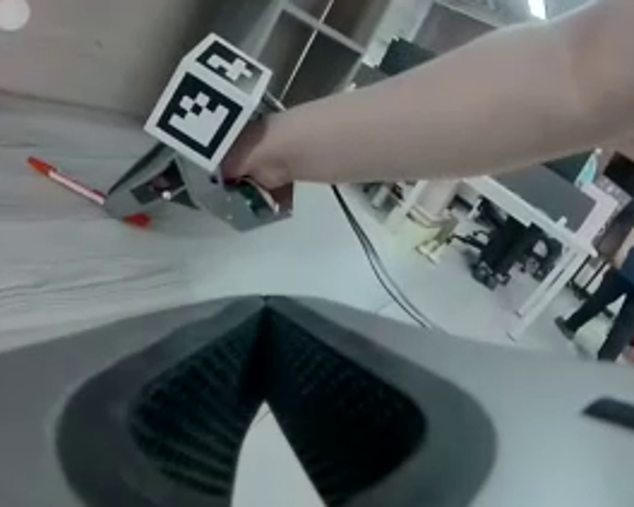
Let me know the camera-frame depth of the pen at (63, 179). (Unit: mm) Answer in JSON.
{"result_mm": 303}
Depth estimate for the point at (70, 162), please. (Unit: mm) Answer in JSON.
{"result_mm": 331}
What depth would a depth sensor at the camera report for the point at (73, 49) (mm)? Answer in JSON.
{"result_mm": 351}
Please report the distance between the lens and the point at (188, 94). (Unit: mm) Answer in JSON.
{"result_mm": 235}
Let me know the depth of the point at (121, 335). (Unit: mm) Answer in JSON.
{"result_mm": 85}
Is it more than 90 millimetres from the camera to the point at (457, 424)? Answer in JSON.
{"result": false}
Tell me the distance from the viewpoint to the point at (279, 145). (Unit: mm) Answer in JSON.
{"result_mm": 292}
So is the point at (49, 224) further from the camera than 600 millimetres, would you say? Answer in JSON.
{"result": false}
